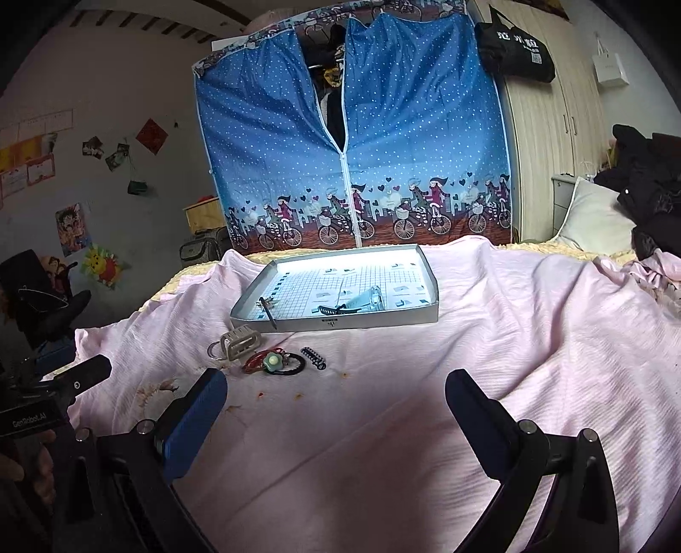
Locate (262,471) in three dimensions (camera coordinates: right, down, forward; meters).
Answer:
(-0.064, 0.151, 0.184)

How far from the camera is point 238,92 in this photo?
3.259 ft

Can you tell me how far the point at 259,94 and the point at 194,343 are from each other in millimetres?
1237

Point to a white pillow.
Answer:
(595, 221)

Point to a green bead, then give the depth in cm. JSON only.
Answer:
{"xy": [273, 361], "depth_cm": 30.7}

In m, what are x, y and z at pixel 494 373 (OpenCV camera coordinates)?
(0.178, 0.087, 0.247)

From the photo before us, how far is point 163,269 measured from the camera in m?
2.061

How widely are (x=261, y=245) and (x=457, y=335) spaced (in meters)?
1.261

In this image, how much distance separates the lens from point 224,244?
58.43 inches

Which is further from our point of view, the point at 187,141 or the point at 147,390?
the point at 187,141

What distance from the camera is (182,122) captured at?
2044 mm

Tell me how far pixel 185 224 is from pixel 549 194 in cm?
295.9

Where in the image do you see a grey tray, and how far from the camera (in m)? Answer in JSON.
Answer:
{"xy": [382, 318], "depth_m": 0.377}

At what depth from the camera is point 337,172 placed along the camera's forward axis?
1.092 meters

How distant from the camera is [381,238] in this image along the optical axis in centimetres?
119.9

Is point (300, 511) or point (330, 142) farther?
point (330, 142)

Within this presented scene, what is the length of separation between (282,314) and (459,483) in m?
0.390

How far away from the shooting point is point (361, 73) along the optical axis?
83.3cm

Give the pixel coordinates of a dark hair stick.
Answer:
[269, 315]

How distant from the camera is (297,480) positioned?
17.7 cm

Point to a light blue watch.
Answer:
(363, 301)

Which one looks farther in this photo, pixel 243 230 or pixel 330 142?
pixel 243 230

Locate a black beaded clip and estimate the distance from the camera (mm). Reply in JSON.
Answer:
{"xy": [312, 357], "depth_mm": 345}
